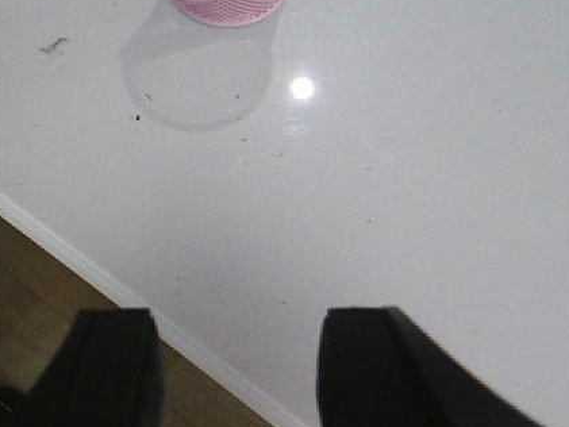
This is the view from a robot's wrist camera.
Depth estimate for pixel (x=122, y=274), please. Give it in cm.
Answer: 35
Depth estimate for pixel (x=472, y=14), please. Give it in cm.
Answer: 44
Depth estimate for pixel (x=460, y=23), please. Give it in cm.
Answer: 43
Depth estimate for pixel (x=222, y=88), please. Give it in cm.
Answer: 40
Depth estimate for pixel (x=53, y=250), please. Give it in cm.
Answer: 36
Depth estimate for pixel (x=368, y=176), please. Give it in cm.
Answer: 39
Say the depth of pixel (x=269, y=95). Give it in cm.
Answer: 40
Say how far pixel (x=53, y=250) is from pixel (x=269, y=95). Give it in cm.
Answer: 16
